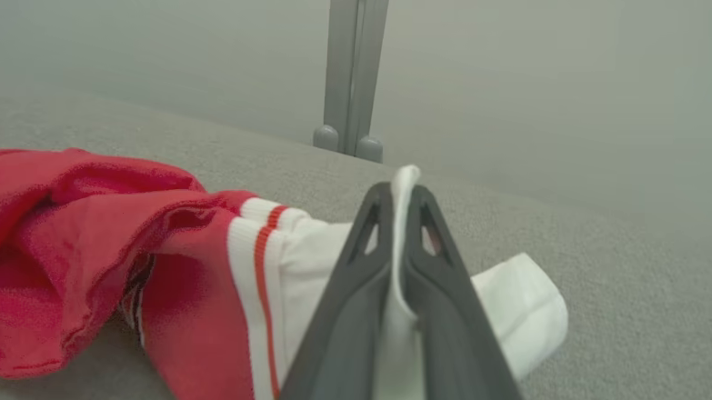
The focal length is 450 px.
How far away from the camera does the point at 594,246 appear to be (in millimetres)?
330

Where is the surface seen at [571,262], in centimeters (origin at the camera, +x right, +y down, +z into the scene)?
(14.9, 4.3, 30.9)

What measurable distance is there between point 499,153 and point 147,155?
18.37 inches

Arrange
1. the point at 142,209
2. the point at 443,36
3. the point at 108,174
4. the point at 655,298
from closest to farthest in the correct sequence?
1. the point at 142,209
2. the point at 108,174
3. the point at 655,298
4. the point at 443,36

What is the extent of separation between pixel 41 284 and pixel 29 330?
2.2 centimetres

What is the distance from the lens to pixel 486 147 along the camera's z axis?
2.114 feet

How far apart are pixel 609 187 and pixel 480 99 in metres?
0.226

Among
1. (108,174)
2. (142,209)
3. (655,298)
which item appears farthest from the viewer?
(655,298)

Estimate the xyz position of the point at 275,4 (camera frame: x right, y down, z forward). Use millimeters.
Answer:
(-113, -273, 609)

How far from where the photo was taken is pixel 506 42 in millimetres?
558

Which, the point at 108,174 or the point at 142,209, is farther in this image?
the point at 108,174

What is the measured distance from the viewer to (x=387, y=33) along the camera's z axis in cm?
59.3

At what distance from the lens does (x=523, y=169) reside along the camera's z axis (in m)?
0.645

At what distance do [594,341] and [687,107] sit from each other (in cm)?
45.3

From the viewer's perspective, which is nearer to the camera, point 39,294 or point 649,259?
point 39,294

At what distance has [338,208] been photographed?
1.084 ft

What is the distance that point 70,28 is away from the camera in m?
0.714

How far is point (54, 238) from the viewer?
19.2 cm

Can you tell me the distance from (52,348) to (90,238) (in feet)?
0.193

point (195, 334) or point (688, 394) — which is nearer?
point (195, 334)

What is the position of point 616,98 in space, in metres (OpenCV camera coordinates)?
(0.338, -0.132, 0.558)

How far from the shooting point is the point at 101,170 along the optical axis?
0.656 feet

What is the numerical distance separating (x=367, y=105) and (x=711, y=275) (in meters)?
0.461
